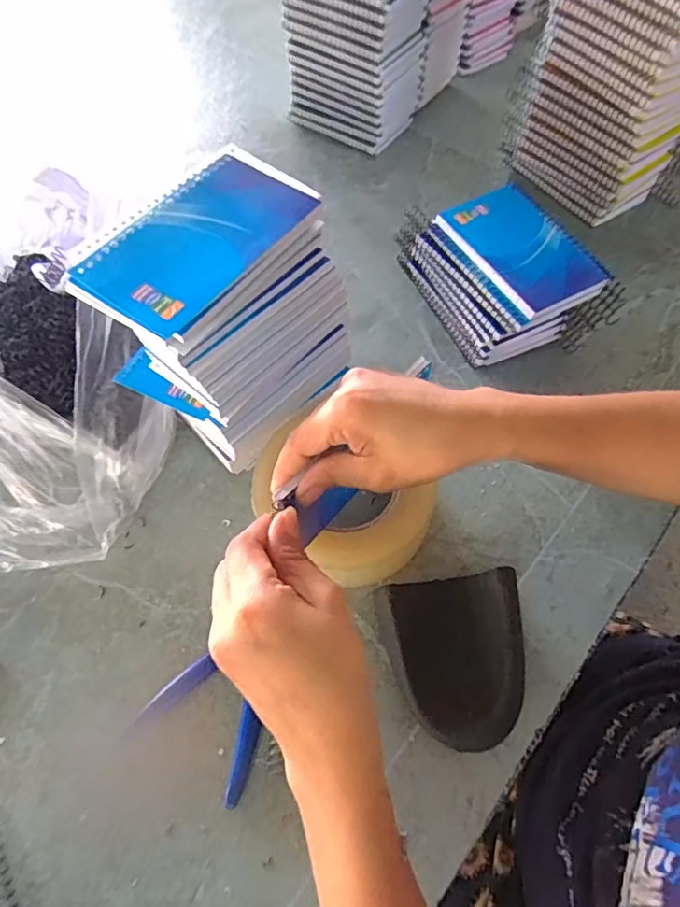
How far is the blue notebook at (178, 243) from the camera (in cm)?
31.9
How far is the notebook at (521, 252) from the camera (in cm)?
44.1
